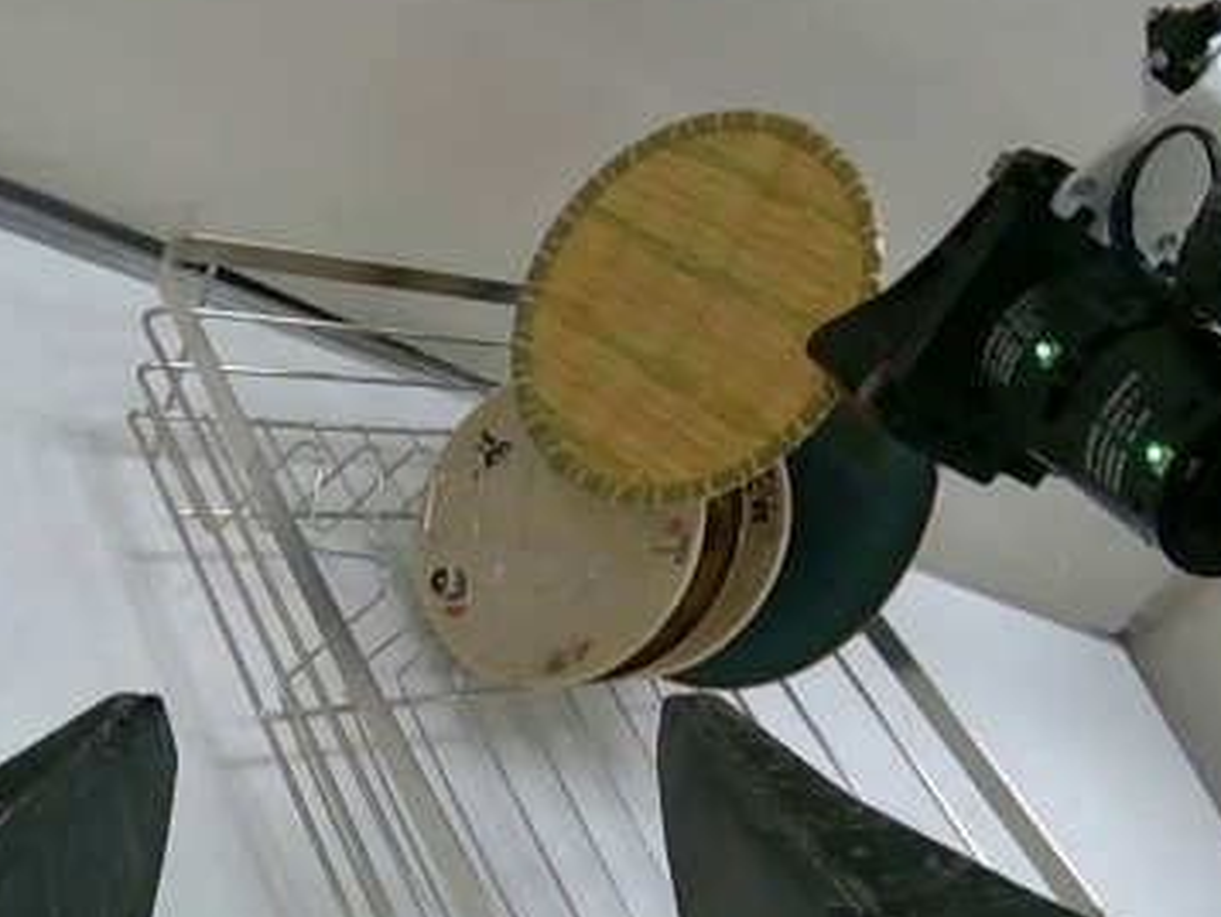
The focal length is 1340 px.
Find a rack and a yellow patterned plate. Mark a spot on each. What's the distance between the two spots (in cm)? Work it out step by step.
Rack: at (531, 911), depth ≈ 55.2 cm
Yellow patterned plate: at (692, 268), depth ≈ 56.0 cm
Gap in the image plane ≈ 27.6 cm
Depth gap = 56.0 − 55.2 = 0.8 cm
Total distance = √(gap in the image plane² + depth gap²) = √(27.6² + 0.8²) = 27.6 cm
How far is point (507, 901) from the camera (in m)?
0.55
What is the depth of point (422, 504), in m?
0.63
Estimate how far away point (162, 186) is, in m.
0.73
